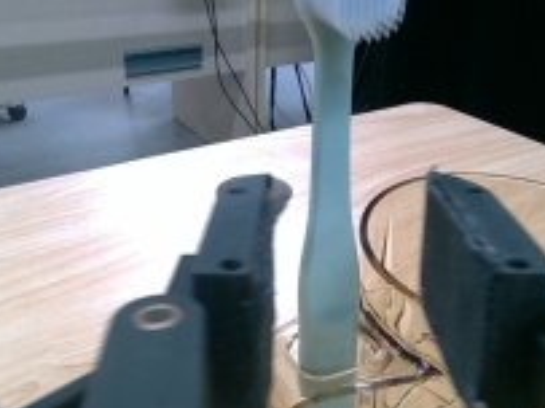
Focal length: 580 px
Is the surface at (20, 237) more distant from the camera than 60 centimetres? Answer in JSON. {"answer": false}
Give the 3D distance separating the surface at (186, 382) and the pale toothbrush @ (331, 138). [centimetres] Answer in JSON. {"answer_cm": 4.8}
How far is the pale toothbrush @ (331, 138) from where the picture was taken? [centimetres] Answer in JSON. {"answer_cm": 9.4}
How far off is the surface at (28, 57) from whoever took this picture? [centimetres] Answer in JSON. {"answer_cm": 132.1}
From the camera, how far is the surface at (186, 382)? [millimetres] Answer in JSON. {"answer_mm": 59}
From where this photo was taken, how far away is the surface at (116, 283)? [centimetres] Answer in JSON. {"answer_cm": 29.2}
